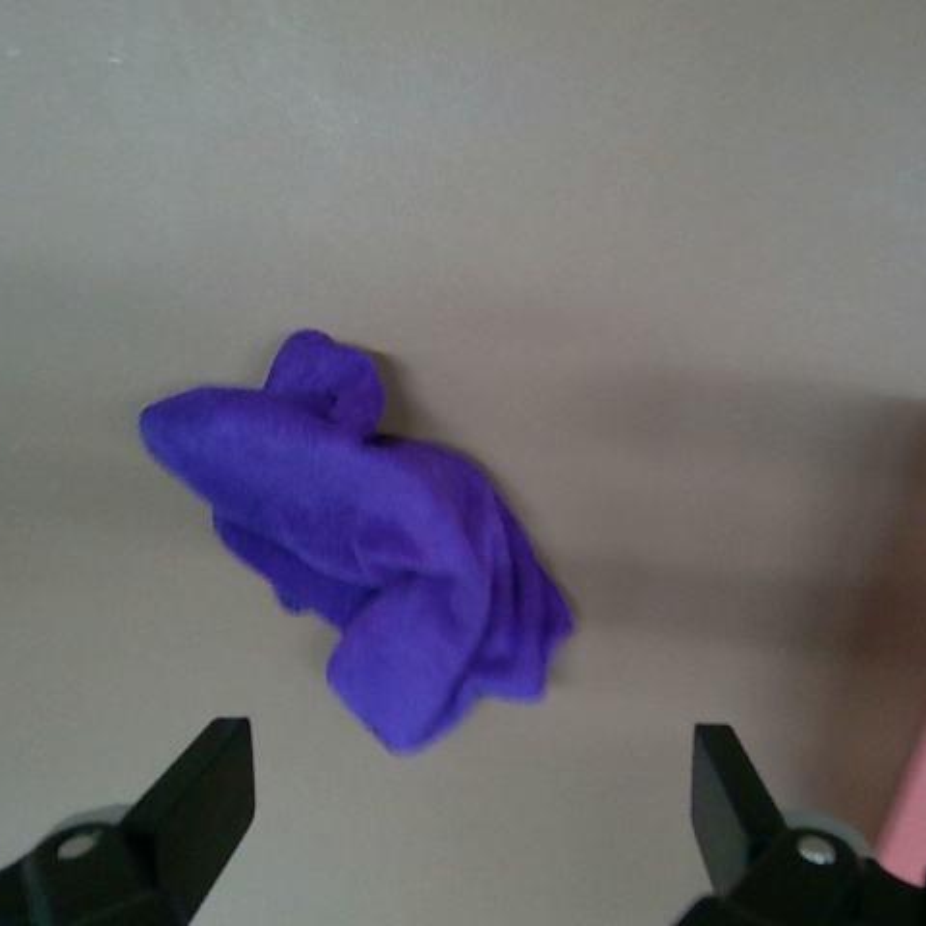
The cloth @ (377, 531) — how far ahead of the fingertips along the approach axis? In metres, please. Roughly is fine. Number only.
0.16
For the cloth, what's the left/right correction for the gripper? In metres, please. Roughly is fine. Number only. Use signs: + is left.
+0.05
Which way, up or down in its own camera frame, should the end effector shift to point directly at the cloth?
up
